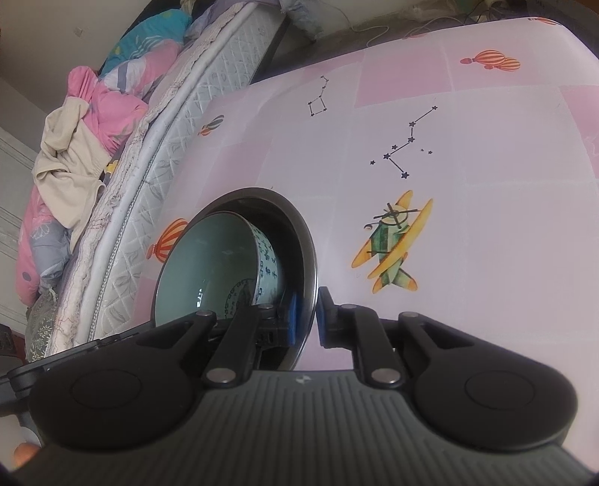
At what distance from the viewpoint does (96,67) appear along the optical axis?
1.639 metres

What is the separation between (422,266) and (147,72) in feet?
3.769

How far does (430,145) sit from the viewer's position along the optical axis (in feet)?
0.635

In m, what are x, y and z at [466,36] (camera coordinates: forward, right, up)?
(0.217, 0.182, 0.213)

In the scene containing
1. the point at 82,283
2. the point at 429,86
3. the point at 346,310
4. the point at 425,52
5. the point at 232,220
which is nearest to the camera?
the point at 346,310

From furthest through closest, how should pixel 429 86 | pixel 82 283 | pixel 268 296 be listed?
1. pixel 82 283
2. pixel 429 86
3. pixel 268 296

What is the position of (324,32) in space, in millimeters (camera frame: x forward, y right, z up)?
(1349, 126, 1151)

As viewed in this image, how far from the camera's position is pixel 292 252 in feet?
0.496

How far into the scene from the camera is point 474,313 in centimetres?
13.1

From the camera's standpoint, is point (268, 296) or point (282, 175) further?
point (282, 175)

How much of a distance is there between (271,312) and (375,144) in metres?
0.177

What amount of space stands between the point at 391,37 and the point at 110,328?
1.539m

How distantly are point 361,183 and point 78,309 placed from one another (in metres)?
0.603

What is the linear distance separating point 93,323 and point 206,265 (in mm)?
517

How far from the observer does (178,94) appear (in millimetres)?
682

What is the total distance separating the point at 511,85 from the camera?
16.7 centimetres

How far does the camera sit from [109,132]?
27.50 inches

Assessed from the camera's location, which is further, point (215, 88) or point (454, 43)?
point (215, 88)

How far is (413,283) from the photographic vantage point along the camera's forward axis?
16.0 cm

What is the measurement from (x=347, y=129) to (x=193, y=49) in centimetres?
93.8

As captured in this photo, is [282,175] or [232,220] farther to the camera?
[282,175]

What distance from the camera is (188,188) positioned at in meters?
0.370

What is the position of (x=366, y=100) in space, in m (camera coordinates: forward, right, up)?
(0.255, 0.063, 0.128)
